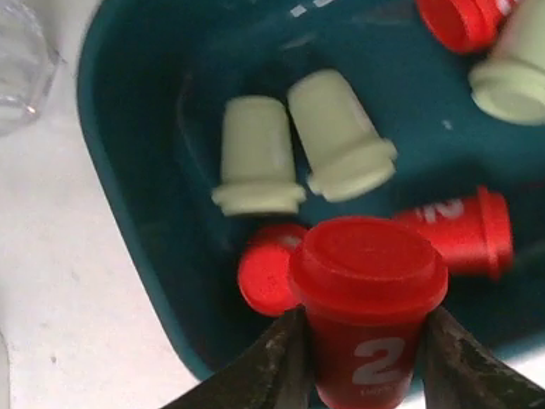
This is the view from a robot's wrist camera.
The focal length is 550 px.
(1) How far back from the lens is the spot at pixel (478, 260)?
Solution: 0.201m
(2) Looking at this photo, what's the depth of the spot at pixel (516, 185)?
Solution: 0.224m
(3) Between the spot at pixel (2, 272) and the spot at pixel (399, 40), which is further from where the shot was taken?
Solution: The spot at pixel (2, 272)
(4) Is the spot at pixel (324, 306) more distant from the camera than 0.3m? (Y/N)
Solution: N
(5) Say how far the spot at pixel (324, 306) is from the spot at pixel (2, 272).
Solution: 0.203m
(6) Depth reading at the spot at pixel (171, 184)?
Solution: 0.225m
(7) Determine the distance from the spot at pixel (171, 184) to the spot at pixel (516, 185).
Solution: 0.143m
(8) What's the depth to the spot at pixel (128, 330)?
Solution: 0.257m
